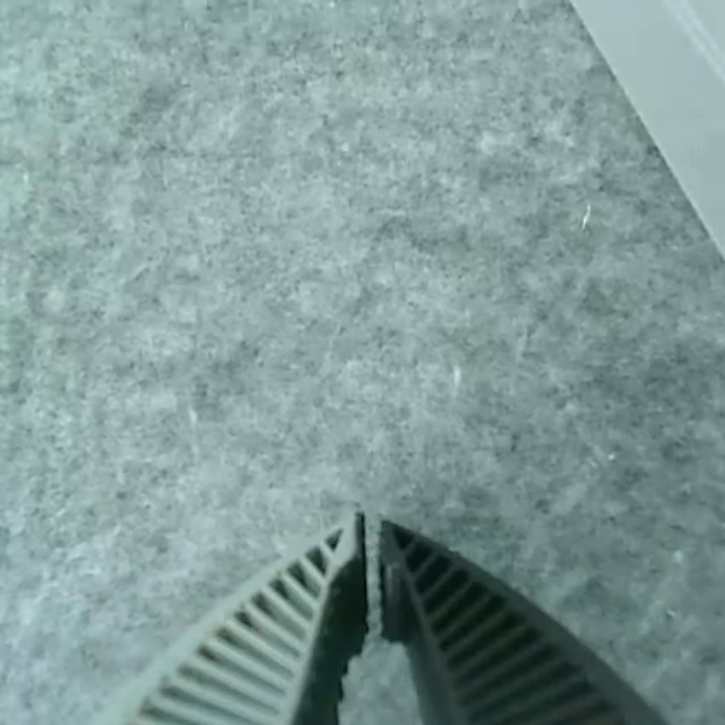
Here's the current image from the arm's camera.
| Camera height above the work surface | 6.1 in. |
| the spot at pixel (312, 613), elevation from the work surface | 1.8 in. |
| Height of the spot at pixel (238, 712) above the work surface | 2.5 in. |
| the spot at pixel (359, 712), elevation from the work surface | 0.0 in. |
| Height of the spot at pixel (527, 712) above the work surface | 2.5 in. |
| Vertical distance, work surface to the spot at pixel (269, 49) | 0.0 in. |
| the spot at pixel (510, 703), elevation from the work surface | 2.4 in. |
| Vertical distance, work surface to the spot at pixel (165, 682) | 2.3 in. |
